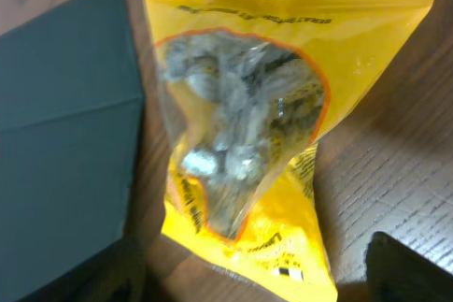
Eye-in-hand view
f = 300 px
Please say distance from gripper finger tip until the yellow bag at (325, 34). About 7.1 cm from the yellow bag at (325, 34).
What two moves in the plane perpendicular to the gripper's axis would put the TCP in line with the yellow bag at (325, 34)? Move 2.1 cm right and 6.4 cm up.
